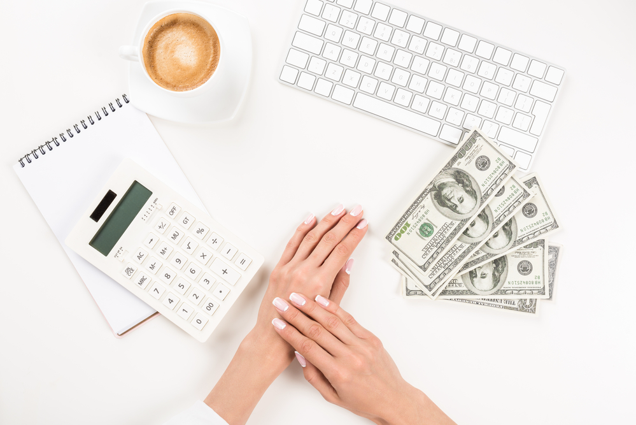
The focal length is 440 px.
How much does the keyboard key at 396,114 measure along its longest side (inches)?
3.7 inches
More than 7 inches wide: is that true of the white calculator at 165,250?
Nope
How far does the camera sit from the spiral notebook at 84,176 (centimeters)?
47.7 centimeters
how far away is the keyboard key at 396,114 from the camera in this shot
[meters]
0.471 meters
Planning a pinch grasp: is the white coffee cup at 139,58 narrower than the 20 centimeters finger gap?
Yep
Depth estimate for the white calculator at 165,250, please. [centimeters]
46.9 centimeters
